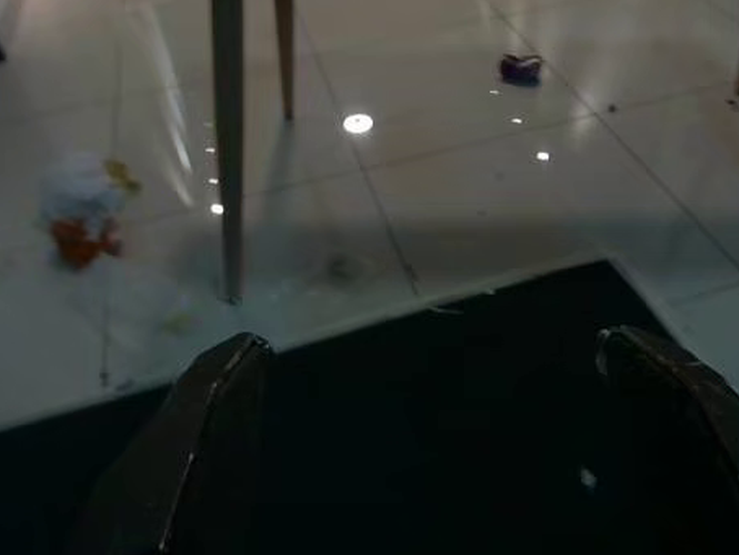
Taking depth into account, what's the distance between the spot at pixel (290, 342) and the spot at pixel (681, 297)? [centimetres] roughly 65.0 centimetres
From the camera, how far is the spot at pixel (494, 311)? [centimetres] roughly 109.4 centimetres
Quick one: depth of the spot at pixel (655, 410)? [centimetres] roughly 9.1 centimetres
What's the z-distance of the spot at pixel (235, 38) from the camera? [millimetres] roughly 884 millimetres
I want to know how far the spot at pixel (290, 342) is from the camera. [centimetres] roughly 109.5 centimetres
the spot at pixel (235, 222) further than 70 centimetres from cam yes
